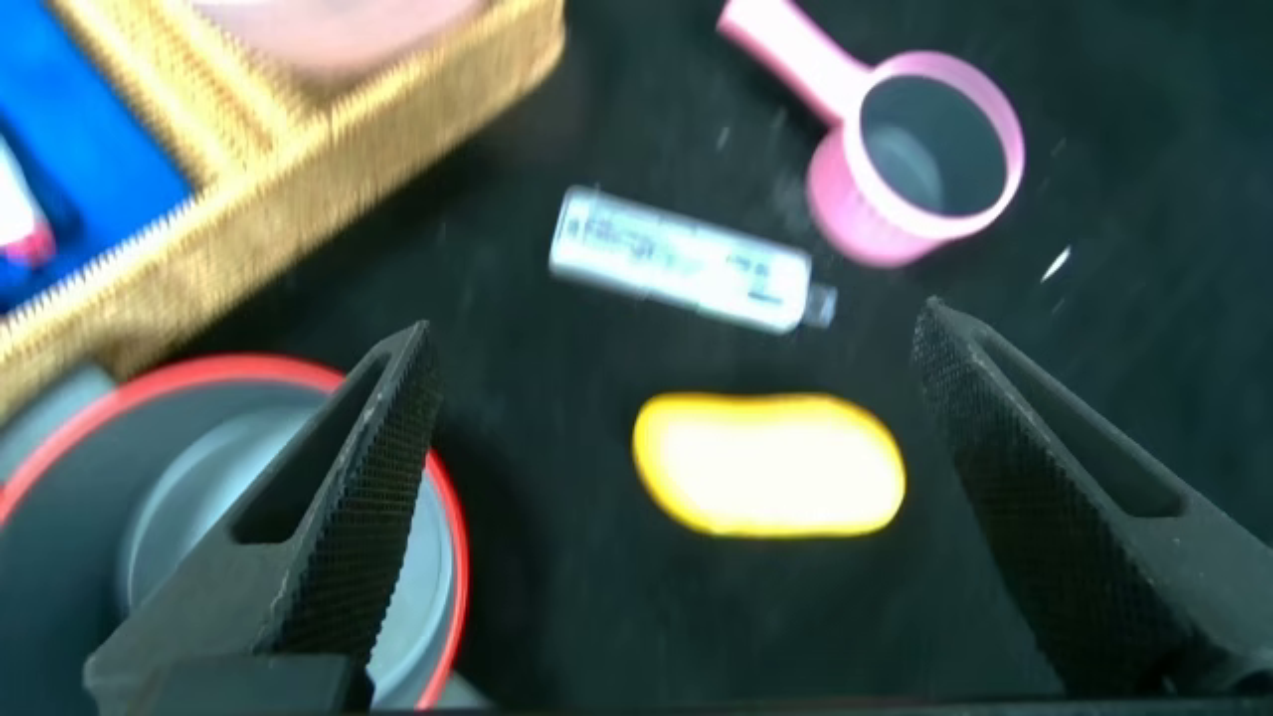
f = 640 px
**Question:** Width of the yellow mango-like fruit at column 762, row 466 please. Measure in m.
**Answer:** 0.059 m

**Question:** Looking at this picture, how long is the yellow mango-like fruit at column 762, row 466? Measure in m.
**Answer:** 0.114 m

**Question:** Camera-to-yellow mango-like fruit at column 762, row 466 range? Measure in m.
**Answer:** 0.261 m

